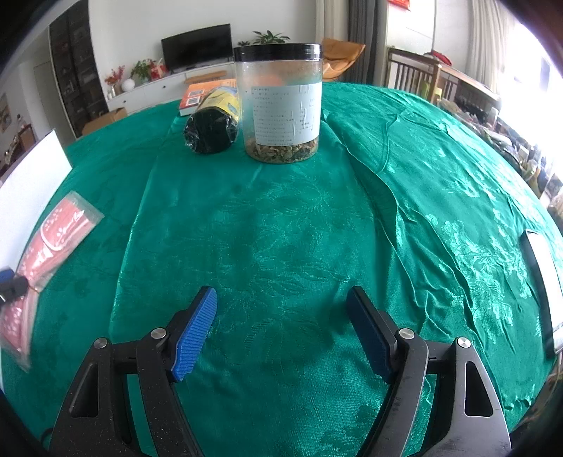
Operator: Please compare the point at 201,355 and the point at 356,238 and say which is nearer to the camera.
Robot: The point at 201,355.
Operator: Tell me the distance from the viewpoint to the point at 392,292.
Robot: Around 11.8 centimetres.
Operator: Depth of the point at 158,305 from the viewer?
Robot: Around 11.8 centimetres.
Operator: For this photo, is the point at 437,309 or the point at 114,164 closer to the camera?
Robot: The point at 437,309.
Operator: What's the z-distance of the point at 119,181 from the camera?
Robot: Around 21.3 centimetres.
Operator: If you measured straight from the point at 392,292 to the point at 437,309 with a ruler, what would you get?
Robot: Around 3.5 centimetres.
